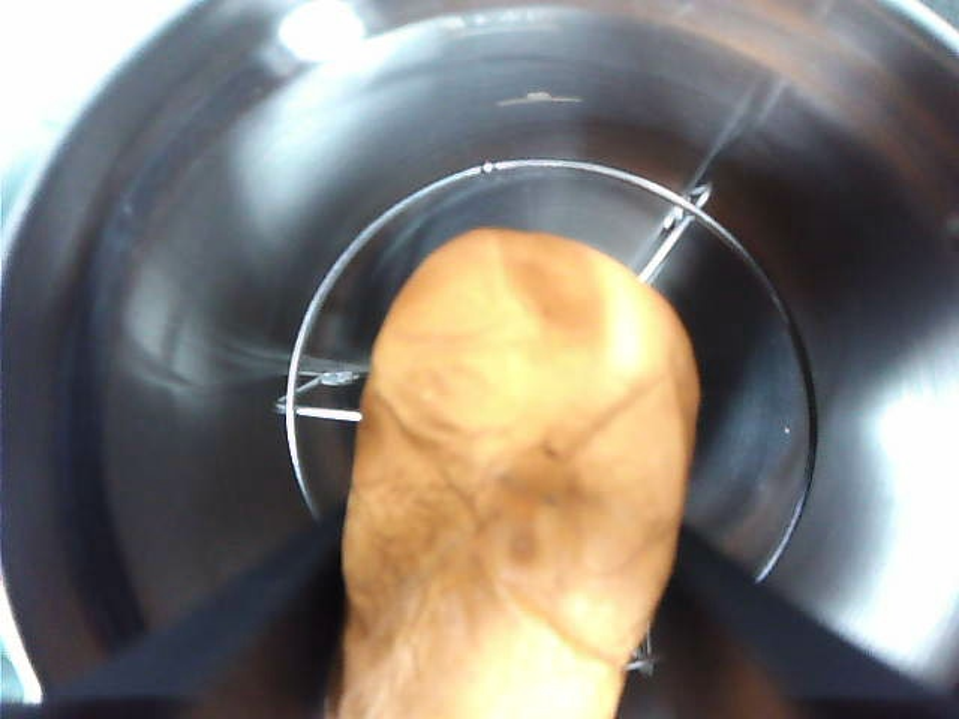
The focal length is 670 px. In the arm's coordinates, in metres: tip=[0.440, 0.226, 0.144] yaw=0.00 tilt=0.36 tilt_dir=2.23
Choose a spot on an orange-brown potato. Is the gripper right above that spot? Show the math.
Orange-brown potato: at (526, 495)
Going straight down, the gripper lands at: (496, 519)
Offset right in the image ≈ 0.011 m
Offset up in the image ≈ 0.014 m
Image right, in the arm's axes = (cos(yaw), sin(yaw)) = (cos(0.00), sin(0.00)) = (1.000, 0.000)
Image up, in the arm's axes = (-sin(yaw), cos(yaw)) = (0.000, 1.000)
Move = offset right × image right + offset up × image up = 0.011 × (1.000, 0.000) + 0.014 × (0.000, 1.000) = (0.011, 0.014) m
Goal = tip + move = (0.440, 0.226) + (0.011, 0.014) = (0.451, 0.240) m
Distance to move = √(0.011² + 0.014²) = 0.018 m
Lined up (within 0.02 m)? 0.018 < 0.02, so yes
